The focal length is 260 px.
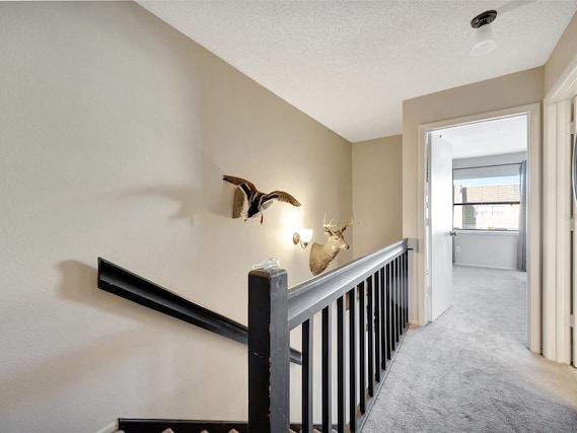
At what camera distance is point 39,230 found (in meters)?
1.14

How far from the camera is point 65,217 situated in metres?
1.22

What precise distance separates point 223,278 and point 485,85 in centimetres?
286

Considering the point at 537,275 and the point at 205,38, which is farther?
the point at 537,275

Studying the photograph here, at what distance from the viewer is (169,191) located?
5.53 ft

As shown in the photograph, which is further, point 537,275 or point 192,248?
point 537,275

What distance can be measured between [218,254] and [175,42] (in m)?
1.50

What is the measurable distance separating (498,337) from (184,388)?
2.66 metres

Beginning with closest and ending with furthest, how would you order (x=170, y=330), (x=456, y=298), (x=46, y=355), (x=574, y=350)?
1. (x=46, y=355)
2. (x=170, y=330)
3. (x=574, y=350)
4. (x=456, y=298)

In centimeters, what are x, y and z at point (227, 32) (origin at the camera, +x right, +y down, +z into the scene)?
(-42, -124, 177)

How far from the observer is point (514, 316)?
2.94 m

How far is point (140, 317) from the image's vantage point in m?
1.50

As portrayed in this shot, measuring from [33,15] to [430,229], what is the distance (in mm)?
3261

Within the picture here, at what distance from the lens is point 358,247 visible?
13.9 ft

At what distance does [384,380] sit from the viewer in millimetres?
1763

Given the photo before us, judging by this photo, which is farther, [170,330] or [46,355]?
[170,330]

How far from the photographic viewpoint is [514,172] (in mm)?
5495

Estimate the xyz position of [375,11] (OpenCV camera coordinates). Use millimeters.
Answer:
(518, -1233, 1615)

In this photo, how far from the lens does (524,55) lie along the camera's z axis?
2102mm

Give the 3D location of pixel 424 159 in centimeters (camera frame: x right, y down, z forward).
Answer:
(136, -57, 273)

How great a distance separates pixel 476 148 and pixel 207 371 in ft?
18.8

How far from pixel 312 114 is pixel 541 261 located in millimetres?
2547

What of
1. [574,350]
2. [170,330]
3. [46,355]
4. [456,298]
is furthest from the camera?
[456,298]
